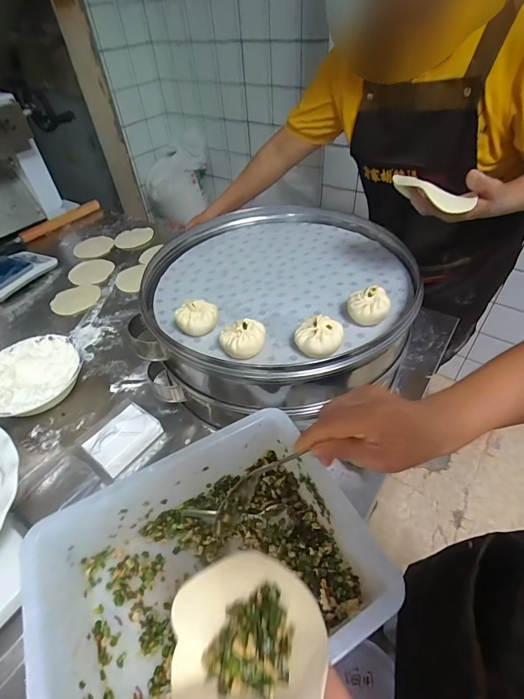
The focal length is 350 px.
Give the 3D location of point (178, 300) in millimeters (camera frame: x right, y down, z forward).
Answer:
(-151, -89, 643)

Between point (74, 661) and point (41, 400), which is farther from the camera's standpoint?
point (41, 400)

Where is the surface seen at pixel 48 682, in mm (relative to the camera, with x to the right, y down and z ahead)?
(-203, 316, 337)

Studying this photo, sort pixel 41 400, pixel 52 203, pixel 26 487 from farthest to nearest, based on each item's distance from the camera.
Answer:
pixel 52 203, pixel 41 400, pixel 26 487

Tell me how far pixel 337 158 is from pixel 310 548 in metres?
1.319

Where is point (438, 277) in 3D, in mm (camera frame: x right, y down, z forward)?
(406, -165, 814)

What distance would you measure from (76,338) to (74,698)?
0.647m

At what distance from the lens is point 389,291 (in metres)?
0.623

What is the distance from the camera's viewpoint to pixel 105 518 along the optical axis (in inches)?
18.44

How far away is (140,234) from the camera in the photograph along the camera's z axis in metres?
1.142

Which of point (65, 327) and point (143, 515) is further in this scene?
point (65, 327)

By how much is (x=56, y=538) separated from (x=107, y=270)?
765 mm

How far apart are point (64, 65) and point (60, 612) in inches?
86.44

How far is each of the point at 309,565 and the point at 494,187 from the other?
1.888ft

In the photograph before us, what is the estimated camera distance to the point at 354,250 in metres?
0.714

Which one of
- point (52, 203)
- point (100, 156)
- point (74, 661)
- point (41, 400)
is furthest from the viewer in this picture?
point (100, 156)

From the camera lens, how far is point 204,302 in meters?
0.559

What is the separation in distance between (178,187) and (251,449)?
66.04 inches

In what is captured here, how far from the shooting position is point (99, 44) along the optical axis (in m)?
1.550

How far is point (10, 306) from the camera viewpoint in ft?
3.076

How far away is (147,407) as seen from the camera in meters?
0.676

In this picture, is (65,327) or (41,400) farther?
(65,327)

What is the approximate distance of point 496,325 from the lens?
1306 mm
